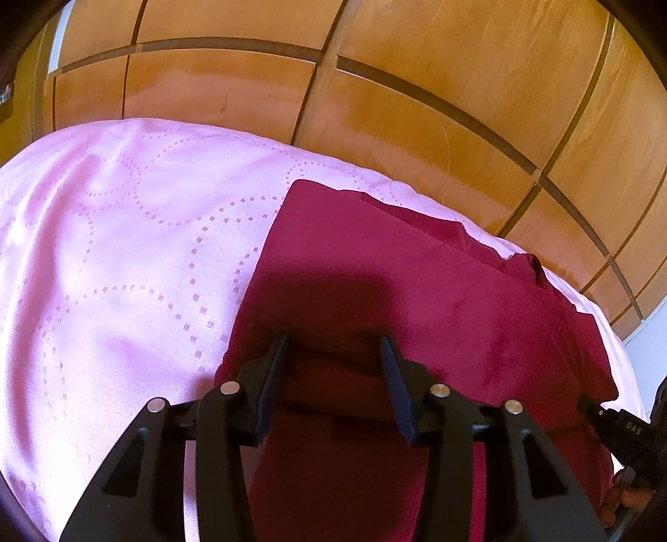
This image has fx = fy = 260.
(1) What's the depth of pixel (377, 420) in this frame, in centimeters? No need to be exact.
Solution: about 11 cm
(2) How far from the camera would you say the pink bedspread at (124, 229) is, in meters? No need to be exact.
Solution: about 0.14 m
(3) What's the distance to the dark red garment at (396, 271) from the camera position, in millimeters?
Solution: about 161 mm
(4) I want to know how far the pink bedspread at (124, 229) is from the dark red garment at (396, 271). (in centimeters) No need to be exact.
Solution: about 20 cm
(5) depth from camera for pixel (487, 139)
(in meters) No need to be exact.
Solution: about 0.30 m
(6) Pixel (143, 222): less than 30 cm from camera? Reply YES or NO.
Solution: YES
